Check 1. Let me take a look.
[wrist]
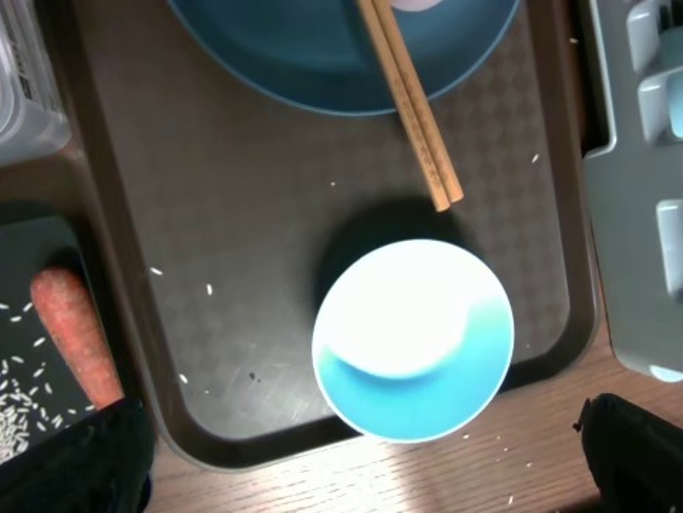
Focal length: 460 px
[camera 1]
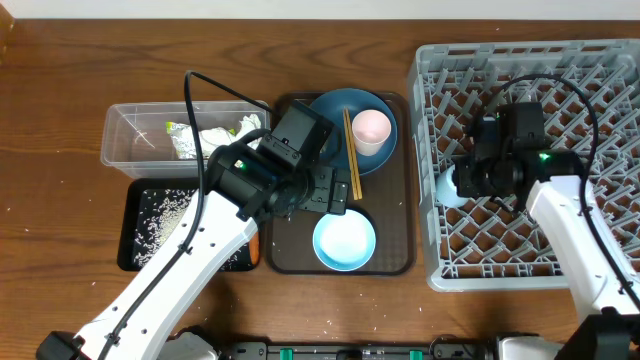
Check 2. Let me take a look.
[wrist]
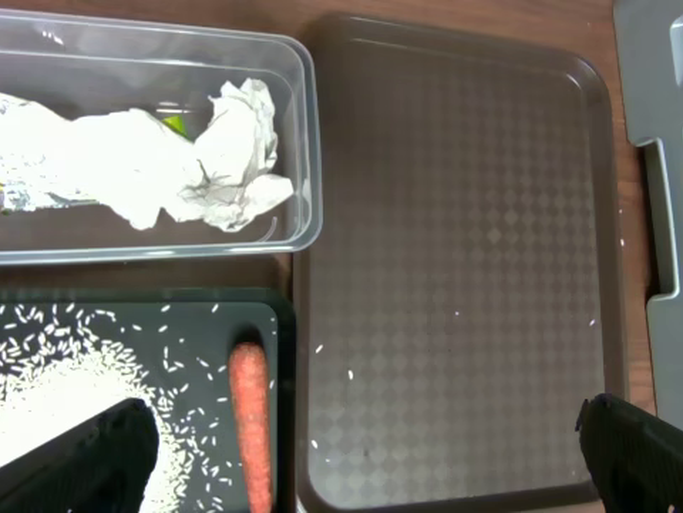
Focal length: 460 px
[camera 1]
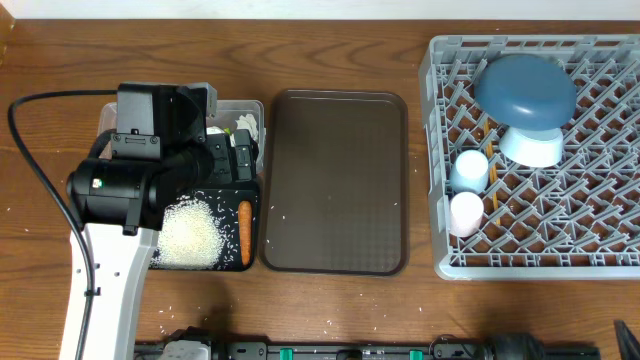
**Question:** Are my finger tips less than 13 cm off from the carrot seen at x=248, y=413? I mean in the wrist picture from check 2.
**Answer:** No

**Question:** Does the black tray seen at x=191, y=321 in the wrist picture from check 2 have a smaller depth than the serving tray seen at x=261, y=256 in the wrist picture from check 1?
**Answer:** No

